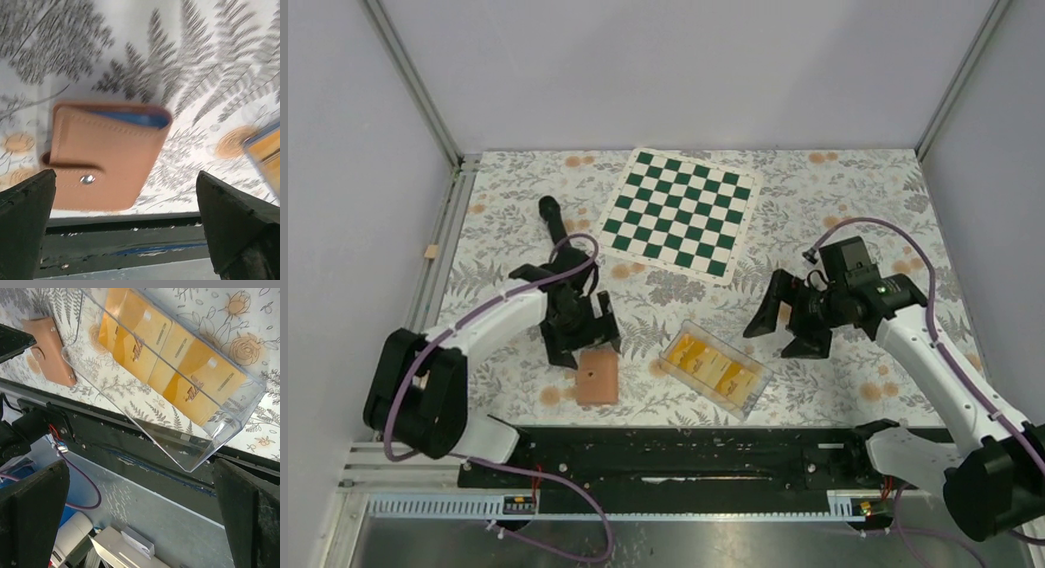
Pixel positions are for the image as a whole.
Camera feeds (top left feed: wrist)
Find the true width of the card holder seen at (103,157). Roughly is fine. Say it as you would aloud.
Eight centimetres.
